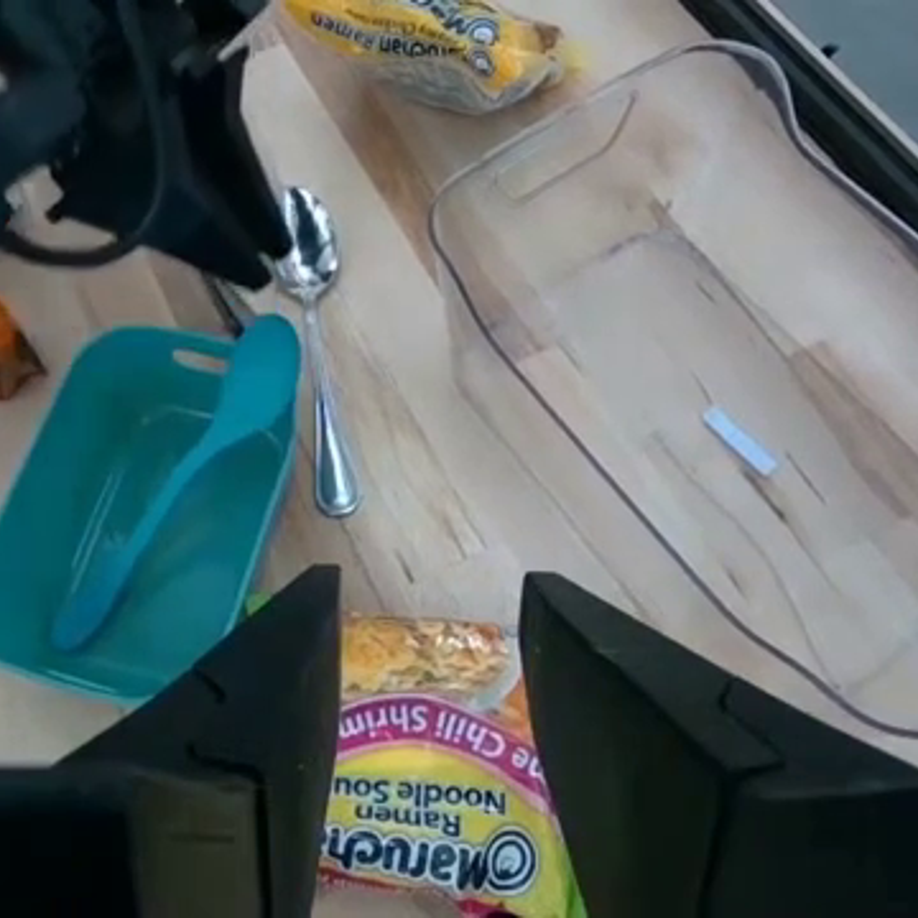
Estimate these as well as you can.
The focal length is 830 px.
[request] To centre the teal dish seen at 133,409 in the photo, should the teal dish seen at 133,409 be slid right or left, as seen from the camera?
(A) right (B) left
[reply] (A)
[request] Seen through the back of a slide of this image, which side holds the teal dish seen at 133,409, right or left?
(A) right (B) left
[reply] (A)
